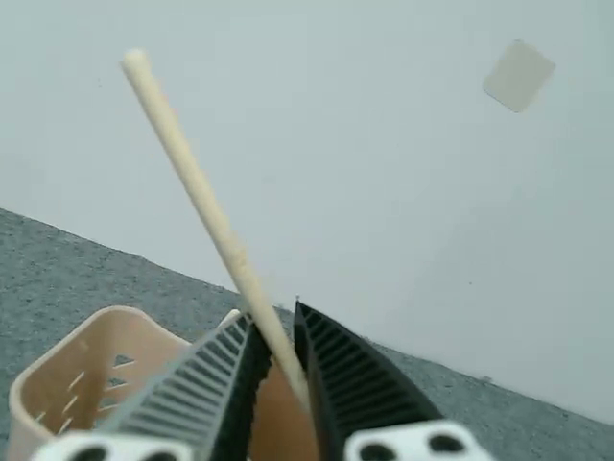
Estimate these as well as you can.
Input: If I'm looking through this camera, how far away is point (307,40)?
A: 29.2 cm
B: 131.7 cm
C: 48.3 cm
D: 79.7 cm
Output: C
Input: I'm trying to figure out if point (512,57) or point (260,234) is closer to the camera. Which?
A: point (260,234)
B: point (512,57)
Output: B
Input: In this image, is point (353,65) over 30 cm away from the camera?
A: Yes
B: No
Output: A
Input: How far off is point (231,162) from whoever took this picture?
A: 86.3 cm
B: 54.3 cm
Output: B
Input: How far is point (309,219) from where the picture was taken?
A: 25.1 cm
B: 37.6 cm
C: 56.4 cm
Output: C
